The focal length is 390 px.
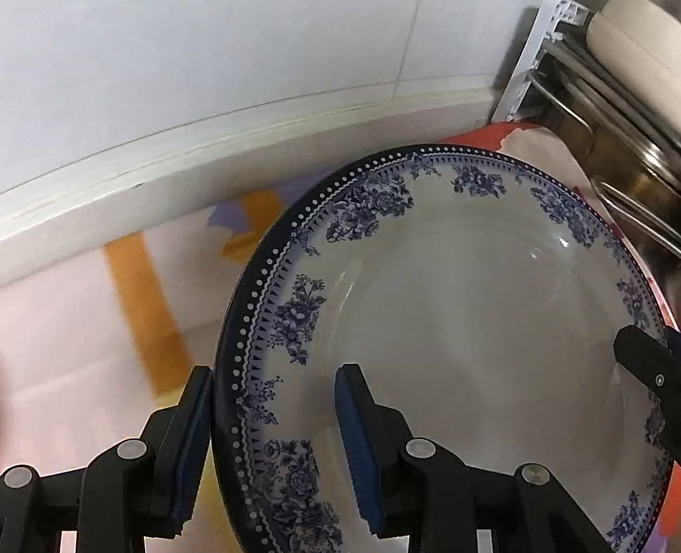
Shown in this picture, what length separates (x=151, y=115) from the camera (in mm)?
185

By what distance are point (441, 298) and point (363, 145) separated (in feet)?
0.561

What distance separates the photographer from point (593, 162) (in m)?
0.274

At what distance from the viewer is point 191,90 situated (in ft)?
0.619

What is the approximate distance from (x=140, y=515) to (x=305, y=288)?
0.087 metres

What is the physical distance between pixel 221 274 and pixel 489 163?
15.6 centimetres

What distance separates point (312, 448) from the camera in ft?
0.356

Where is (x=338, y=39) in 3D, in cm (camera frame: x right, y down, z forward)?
(0.4, -14.8, 21.5)

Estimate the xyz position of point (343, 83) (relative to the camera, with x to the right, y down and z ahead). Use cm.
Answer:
(0.6, -13.3, 24.8)

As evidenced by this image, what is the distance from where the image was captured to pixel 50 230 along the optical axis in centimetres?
17.8

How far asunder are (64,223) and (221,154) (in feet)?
0.339

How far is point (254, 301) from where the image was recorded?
0.395 ft

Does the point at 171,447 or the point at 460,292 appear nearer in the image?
the point at 171,447

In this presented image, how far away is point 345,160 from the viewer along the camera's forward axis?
11.08 inches

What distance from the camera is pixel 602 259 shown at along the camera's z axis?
168 millimetres

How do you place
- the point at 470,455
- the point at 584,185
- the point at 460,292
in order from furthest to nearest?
the point at 584,185 > the point at 460,292 > the point at 470,455

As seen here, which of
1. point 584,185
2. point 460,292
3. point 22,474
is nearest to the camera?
point 22,474

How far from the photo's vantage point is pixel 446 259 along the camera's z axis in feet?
0.515

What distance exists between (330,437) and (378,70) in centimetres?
24.4

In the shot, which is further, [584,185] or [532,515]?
[584,185]

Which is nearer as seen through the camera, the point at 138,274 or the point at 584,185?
the point at 138,274

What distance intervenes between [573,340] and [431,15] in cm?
23.2

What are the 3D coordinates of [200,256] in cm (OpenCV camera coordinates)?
(-8.1, -1.2, 21.8)
